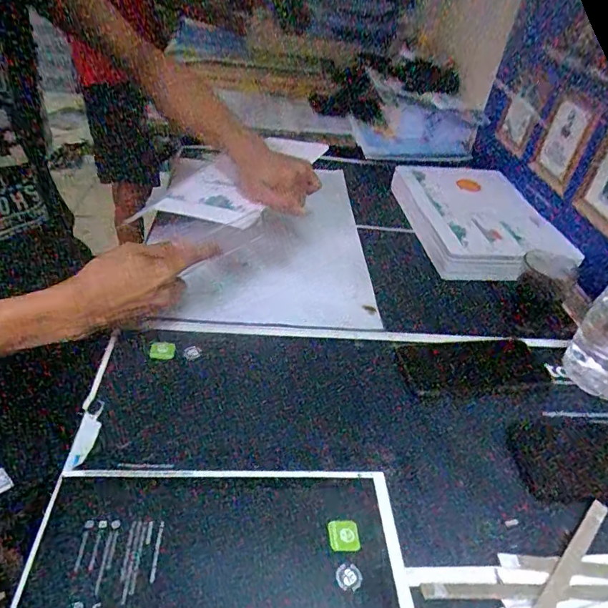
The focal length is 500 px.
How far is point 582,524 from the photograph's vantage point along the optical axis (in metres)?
0.43

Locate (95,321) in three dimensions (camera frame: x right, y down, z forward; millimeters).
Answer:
(-194, 16, 462)

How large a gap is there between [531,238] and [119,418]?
64.6 cm

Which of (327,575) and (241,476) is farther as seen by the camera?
(241,476)

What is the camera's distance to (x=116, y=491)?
414 millimetres

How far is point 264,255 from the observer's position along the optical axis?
635mm

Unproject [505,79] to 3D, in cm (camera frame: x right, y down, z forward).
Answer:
(39.1, -43.7, 96.4)

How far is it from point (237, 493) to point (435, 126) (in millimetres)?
989

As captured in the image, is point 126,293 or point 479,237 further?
point 479,237

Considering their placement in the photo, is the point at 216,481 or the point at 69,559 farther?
the point at 216,481

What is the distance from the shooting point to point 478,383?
56.6 cm

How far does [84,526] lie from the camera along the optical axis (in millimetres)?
388

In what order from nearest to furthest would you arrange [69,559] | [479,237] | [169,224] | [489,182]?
[69,559] < [169,224] < [479,237] < [489,182]

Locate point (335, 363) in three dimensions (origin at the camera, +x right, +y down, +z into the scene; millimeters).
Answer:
(36, 69, 573)

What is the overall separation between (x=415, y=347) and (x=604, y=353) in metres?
0.21

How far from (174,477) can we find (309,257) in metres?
0.38

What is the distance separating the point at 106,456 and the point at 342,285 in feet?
1.50

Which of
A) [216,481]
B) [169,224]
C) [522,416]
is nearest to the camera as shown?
[216,481]

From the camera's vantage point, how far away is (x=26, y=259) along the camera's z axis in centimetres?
44.7

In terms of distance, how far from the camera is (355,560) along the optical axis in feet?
1.28

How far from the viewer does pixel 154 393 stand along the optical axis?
1.661ft

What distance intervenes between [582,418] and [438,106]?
0.81 m

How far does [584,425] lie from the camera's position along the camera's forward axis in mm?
536
